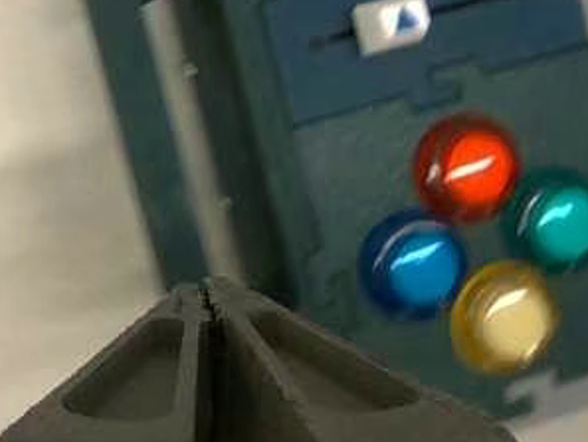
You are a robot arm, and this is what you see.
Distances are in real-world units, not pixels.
pixel <444, 433> → pixel <517, 94> length	21.6 cm.
pixel <84, 286> distance to camera	32.5 cm.
pixel <129, 244> distance from viewpoint	32.9 cm.
distance from camera to pixel <309, 201>	25.8 cm.
